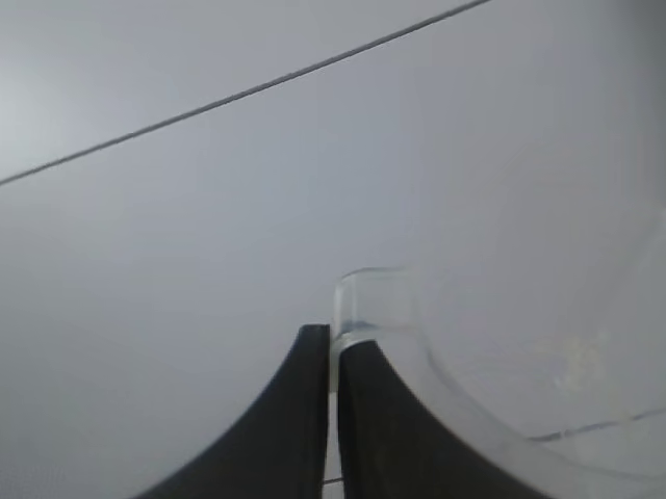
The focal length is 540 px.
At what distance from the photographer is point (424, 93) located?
0.484 meters

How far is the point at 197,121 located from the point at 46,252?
0.622 feet

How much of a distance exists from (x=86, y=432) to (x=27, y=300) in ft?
0.450

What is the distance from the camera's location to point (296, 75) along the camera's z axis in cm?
49.7

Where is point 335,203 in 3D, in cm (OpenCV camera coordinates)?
(-0.4, -3.0, 49.0)

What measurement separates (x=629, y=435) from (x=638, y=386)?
4.3cm

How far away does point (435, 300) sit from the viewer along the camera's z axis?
481 millimetres

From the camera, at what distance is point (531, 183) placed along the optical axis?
0.475m

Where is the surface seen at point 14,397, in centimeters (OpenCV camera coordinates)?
(-31.1, 15.5, 51.9)

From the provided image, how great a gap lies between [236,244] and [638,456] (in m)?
0.398

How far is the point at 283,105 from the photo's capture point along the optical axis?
0.494 meters

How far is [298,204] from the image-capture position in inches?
19.39

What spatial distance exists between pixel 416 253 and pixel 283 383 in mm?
397

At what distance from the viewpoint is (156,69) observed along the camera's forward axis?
0.496m

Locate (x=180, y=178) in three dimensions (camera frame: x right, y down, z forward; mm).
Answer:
(-147, -53, 498)

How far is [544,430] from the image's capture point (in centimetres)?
47.4

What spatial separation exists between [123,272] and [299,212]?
0.175 meters

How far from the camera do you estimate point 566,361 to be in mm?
473
